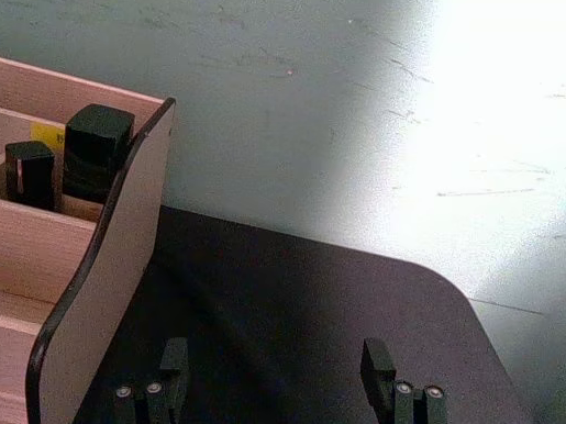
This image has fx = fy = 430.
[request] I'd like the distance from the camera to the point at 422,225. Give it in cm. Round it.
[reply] It's roughly 47 centimeters from the lens.
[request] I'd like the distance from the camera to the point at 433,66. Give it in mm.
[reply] It's roughly 382 millimeters from the lens.
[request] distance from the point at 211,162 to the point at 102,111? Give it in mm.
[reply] Best guess: 199 millimeters.
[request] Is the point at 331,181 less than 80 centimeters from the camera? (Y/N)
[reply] Y
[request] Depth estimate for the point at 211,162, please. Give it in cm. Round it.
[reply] Around 42 centimeters.
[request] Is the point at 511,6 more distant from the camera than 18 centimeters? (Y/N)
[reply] Y
